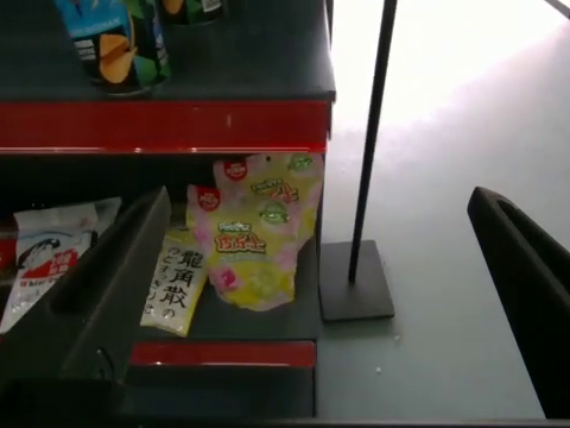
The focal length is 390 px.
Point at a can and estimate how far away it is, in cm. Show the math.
Location: (113, 25)
Opposite edges: (78, 51), (161, 32)
Span in pixels = √((161 - 78)² + (51 - 32)²) = 85 px
True span ≈ 6.2 cm
Depth = focal length × true span / span in pixels = 390 × 6.2 / 85 = 28.4 cm
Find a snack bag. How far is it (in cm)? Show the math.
Location: (245, 227)
Opposite edges: (200, 245), (296, 255)
Span in pixels = √((296 - 200)² + (255 - 245)²) = 97 px
True span ≈ 14.7 cm
Depth = focal length × true span / span in pixels = 390 × 14.7 / 97 = 59.1 cm
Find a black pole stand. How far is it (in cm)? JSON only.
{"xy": [355, 297], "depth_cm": 120.7}
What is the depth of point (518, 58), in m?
2.206
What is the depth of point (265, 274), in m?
0.593
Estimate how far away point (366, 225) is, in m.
1.449
